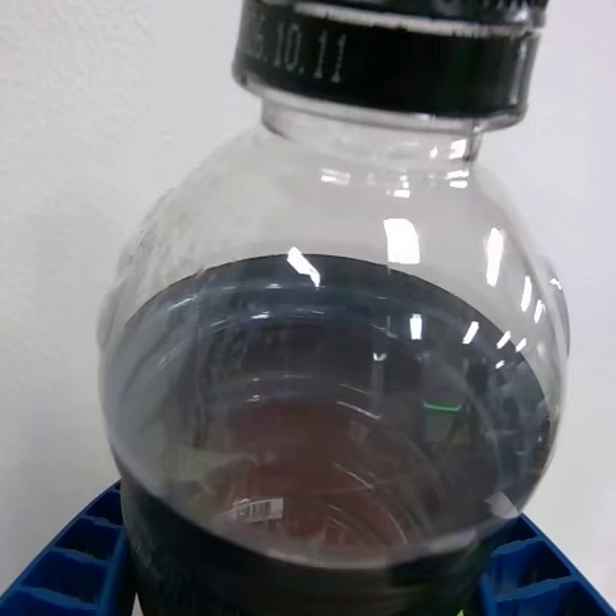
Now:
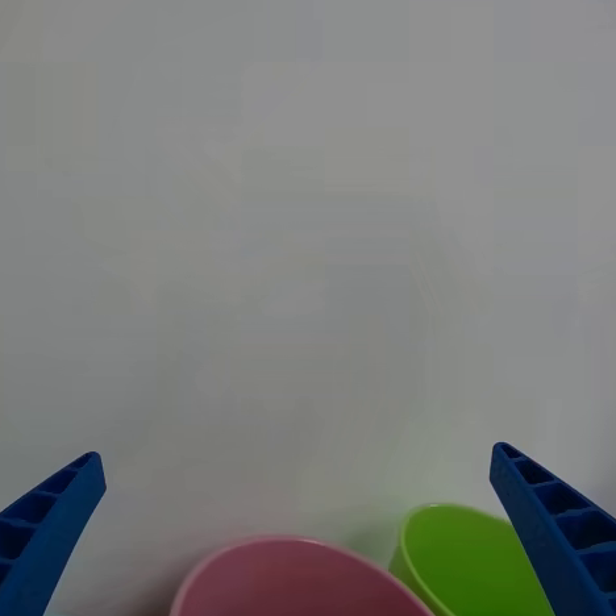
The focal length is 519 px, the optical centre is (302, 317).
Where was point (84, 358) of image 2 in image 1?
out of view
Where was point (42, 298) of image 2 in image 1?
out of view
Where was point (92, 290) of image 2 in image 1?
out of view
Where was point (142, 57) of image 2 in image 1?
out of view
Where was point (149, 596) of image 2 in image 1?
out of view
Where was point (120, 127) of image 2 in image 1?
out of view
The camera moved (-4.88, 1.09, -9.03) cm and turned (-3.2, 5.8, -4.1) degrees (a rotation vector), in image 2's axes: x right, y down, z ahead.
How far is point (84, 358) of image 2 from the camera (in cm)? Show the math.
Match in image 1: out of view, so can't triangulate
Depth ≈ 24.6 cm
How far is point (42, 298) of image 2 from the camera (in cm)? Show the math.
Match in image 1: out of view, so can't triangulate
Depth ≈ 22.7 cm
